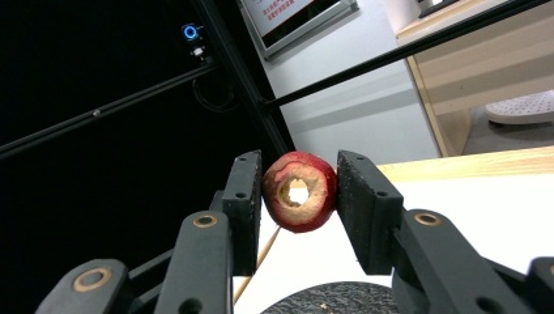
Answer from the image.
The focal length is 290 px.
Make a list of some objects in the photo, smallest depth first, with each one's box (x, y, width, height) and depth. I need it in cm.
1. wooden stick: [233, 228, 48, 77]; 34.9 cm
2. white perforated stool: [485, 90, 69, 34]; 137.3 cm

